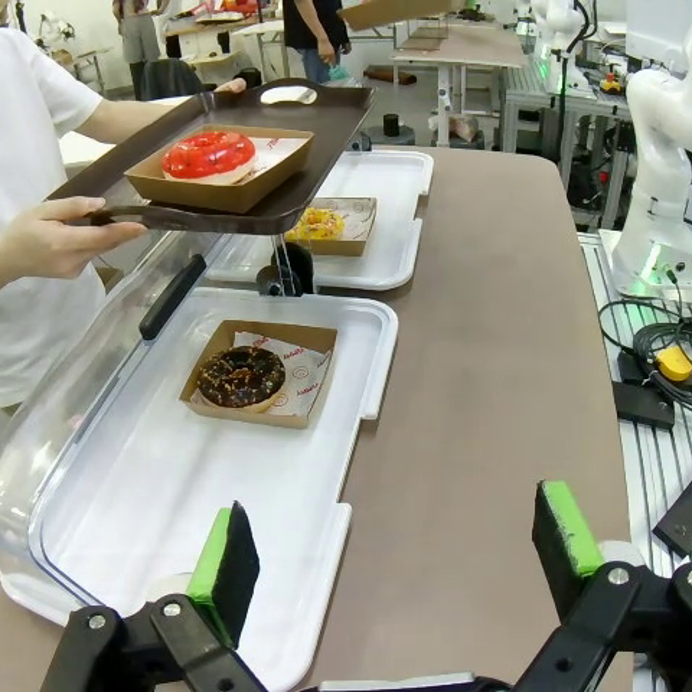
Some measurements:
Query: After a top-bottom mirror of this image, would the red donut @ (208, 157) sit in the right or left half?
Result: left
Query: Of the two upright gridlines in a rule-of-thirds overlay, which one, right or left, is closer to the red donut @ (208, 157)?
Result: left
